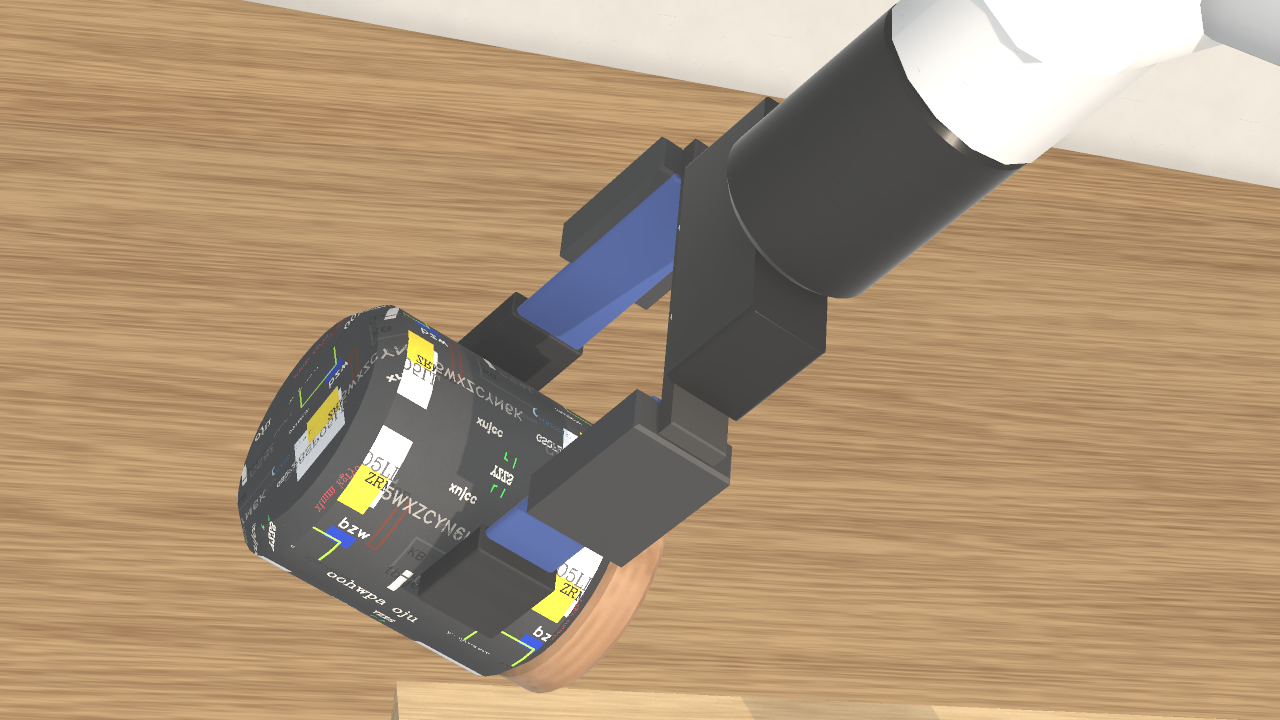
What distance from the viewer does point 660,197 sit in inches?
32.57

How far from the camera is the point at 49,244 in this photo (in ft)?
11.09

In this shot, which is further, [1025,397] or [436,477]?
[1025,397]

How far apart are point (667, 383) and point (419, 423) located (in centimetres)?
8.4

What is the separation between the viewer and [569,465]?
77.2 cm

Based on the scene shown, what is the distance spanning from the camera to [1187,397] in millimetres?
3467

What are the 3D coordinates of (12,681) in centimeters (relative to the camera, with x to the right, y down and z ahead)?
(-56.8, 29.1, 271.3)

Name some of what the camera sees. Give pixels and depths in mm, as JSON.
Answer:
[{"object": "jar", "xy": [418, 483], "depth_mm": 814}]

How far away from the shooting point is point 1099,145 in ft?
13.03

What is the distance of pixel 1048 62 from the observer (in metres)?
0.69

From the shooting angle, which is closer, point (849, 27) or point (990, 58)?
point (990, 58)

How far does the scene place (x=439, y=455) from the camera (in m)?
0.82

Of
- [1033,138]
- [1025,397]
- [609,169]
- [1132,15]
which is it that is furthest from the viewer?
[609,169]

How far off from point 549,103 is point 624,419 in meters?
3.13

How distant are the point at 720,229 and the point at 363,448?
0.12m

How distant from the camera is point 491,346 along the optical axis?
0.87 metres

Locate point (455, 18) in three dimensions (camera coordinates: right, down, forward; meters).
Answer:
(-0.245, -0.453, 3.976)

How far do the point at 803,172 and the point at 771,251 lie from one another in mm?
23
